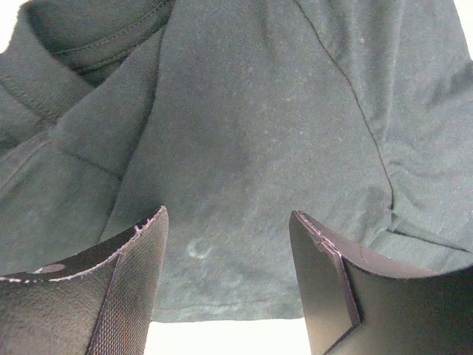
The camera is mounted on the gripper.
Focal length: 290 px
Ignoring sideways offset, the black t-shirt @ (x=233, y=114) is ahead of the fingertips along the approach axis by 5 cm.
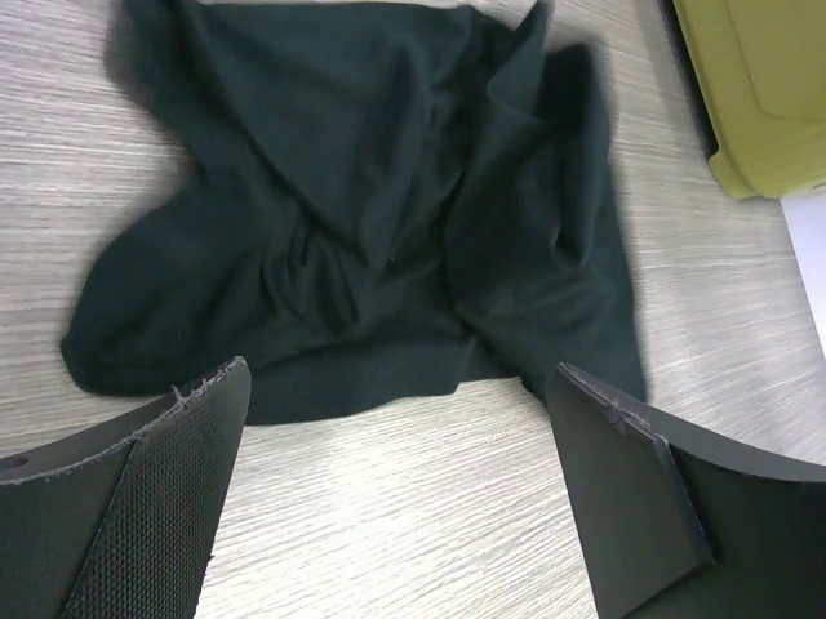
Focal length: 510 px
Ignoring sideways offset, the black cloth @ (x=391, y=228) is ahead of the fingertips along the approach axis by 13 cm.
